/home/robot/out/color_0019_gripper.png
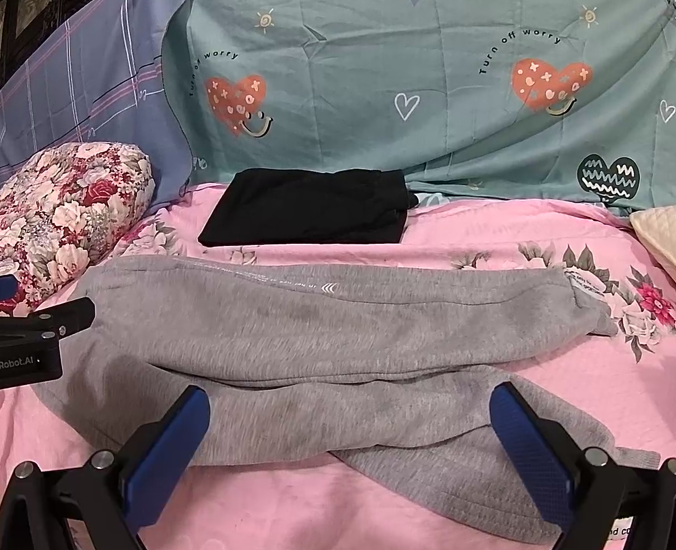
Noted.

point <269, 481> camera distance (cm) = 18.8
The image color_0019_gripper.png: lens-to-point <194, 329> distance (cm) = 32.5
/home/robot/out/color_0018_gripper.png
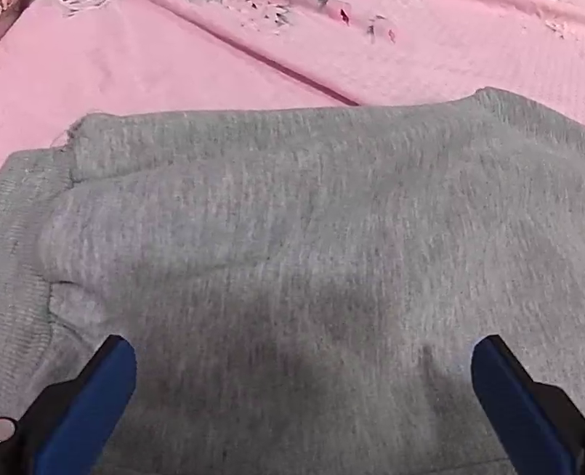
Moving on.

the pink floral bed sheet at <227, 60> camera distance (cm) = 27.2
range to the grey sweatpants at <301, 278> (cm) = 16.0
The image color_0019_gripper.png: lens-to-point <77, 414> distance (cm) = 19.9
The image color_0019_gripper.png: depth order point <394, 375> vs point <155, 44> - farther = point <155, 44>
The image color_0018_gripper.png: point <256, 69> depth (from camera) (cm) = 26.9
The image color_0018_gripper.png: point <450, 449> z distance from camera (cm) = 12.1
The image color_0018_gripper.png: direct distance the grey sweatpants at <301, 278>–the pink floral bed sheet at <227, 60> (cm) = 17.7
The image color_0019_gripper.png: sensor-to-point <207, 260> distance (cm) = 45.0
